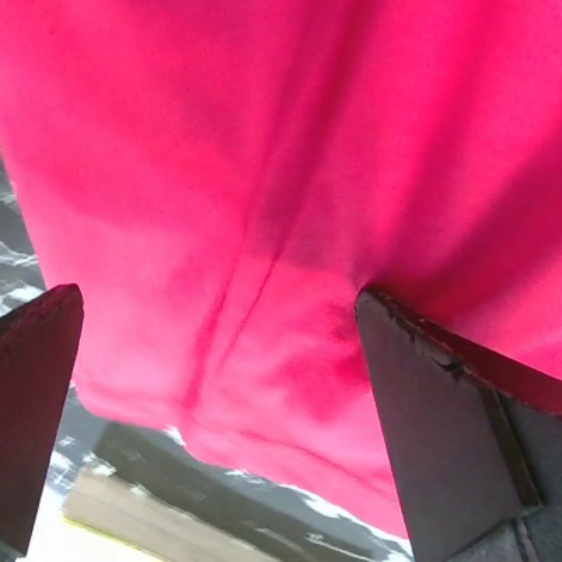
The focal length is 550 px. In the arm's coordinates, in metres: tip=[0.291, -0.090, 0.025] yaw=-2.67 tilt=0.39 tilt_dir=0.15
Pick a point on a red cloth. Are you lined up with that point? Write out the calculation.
Red cloth: at (269, 103)
Going straight down, the gripper lands at: (235, 270)
Offset right in the picture ≈ 0.006 m
Offset up in the picture ≈ 0.054 m
Picture right, in the arm's axes = (cos(yaw), sin(yaw)) = (cos(-2.67), sin(-2.67)) = (-0.891, -0.454)
Picture up, in the arm's axes = (-sin(yaw), cos(yaw)) = (0.454, -0.891)
Move = offset right × picture right + offset up × picture up = 0.006 × (-0.891, -0.454) + 0.054 × (0.454, -0.891) = (0.019, -0.051) m
Target = tip + move = (0.291, -0.090) + (0.019, -0.051) = (0.310, -0.141) m
Length of the move = √(0.019² + (-0.051)²) = 0.054 m
Lined up (within 0.02 m)? 0.054 ≥ 0.02, so no
